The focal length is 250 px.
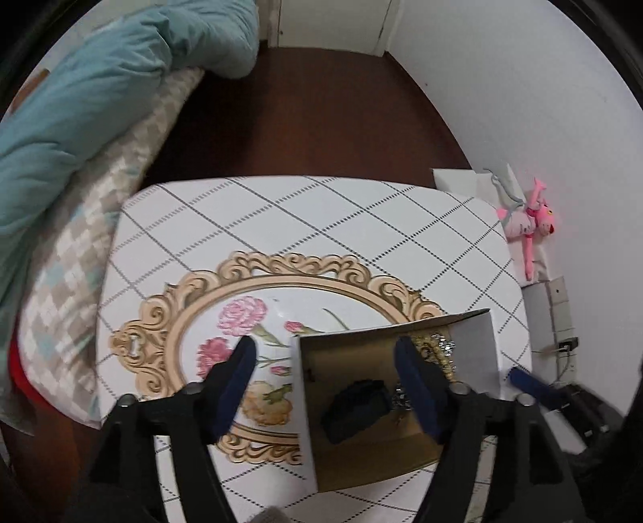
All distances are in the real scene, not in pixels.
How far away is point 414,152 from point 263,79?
37.80 inches

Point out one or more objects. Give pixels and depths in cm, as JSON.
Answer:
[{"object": "box", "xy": [345, 359], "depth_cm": 22.4}, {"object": "whole jewelry", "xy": [437, 353], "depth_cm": 23.2}]

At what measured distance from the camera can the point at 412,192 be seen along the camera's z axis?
308 millimetres

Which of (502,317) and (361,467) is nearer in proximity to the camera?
(361,467)

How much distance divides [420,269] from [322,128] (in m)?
0.945

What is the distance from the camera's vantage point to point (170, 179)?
2.548ft

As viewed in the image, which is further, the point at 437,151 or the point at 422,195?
the point at 437,151

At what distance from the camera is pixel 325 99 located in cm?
105.2

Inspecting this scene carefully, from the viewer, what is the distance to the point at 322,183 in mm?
290

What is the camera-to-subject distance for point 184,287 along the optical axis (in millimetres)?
225

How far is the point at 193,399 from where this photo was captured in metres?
0.067

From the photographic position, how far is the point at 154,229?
9.44 inches

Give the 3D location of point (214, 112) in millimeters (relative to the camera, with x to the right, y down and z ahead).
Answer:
(-531, -784, 925)

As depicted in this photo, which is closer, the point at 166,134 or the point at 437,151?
the point at 166,134

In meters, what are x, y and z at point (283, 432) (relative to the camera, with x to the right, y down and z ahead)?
(-0.037, 0.148, 0.194)

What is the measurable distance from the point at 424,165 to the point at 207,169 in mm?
928

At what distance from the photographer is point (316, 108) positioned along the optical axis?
1.010 meters

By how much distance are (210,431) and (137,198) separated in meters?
0.322
